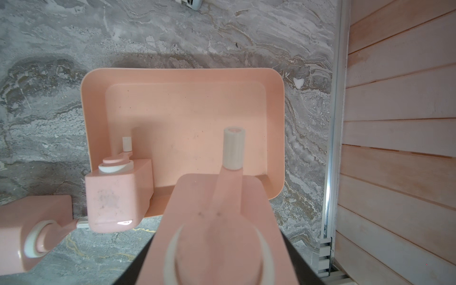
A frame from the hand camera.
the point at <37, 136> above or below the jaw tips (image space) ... above
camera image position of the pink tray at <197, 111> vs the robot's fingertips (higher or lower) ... higher
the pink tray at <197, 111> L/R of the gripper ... left
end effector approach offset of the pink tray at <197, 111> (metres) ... 0.189
